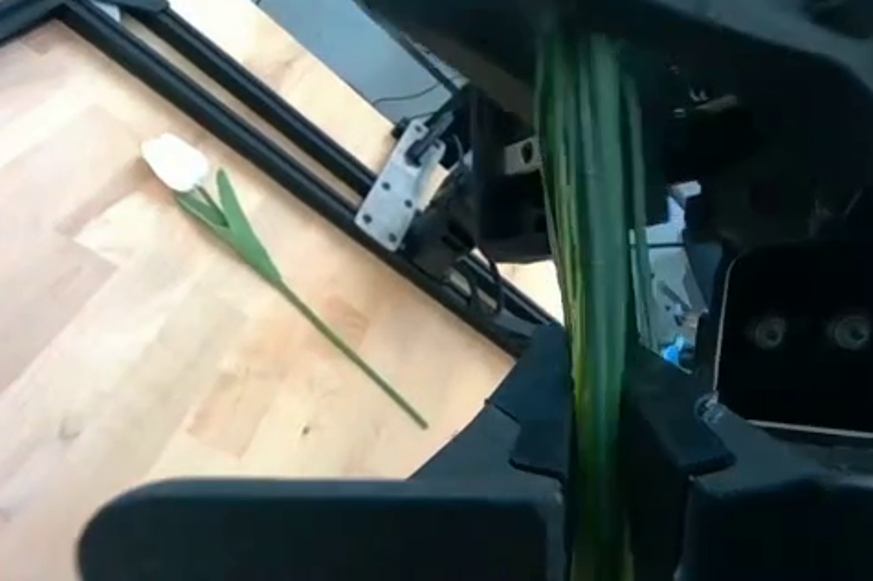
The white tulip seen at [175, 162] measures 5.1 centimetres across.
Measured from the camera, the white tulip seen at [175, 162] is 48.3 centimetres away.
